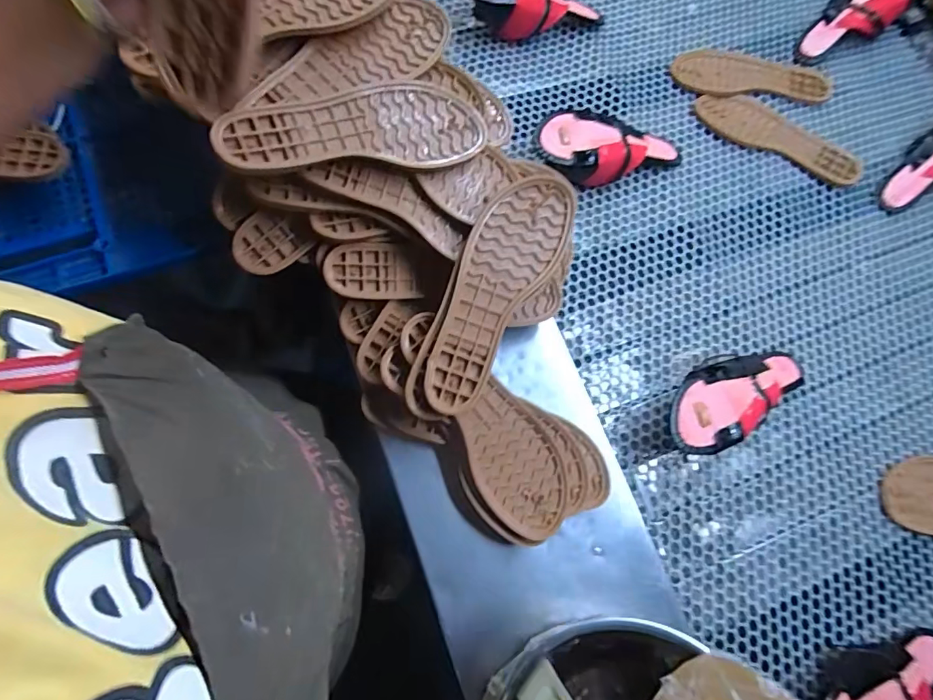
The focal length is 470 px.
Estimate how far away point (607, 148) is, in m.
0.60
